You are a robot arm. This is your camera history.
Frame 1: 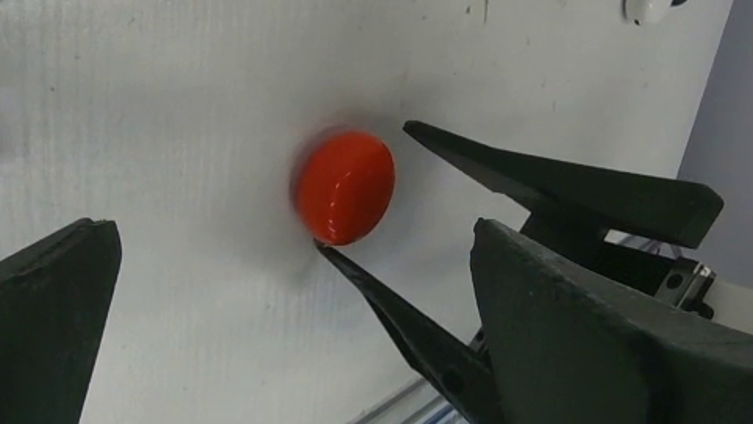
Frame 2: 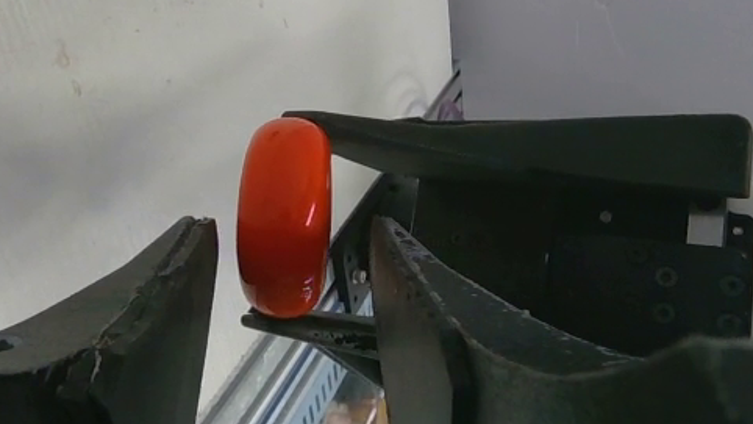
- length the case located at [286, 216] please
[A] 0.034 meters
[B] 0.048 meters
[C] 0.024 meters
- B
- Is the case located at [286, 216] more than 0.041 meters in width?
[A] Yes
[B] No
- B
